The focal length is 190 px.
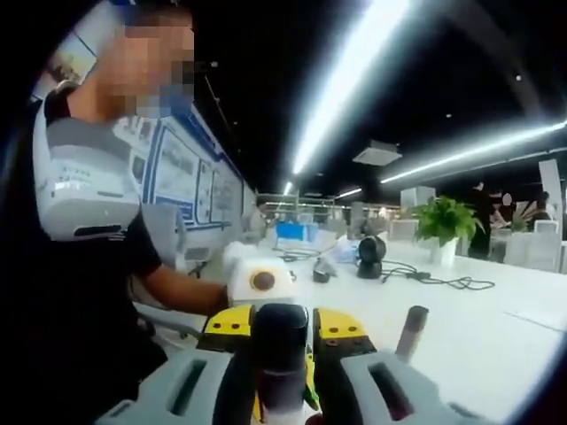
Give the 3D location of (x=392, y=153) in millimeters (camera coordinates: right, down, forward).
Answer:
(2086, -1356, 3392)

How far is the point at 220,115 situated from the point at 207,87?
78.4 cm

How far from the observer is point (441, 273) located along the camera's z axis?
1.754ft

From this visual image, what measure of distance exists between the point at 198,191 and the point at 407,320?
9.708 ft

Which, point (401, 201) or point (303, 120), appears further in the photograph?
point (401, 201)

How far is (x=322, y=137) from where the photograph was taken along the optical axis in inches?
135.40

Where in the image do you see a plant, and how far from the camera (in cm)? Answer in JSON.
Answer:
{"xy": [446, 221], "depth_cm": 60.2}

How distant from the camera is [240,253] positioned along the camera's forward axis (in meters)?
0.21

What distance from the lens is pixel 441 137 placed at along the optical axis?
2504 millimetres

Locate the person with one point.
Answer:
(71, 301)

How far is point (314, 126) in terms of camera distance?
118.06 inches

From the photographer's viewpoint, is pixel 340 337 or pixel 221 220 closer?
pixel 340 337

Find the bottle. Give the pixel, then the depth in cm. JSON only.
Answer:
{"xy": [282, 336], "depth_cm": 8.1}

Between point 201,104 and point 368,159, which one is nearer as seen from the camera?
point 201,104

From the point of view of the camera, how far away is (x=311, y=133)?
10.661 feet

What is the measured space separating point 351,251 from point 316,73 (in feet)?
6.96

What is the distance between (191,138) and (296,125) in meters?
1.81

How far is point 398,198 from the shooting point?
4921 mm

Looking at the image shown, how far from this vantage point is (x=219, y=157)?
11.017 feet

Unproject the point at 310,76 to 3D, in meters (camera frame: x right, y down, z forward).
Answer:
(0.219, -1.744, 1.826)
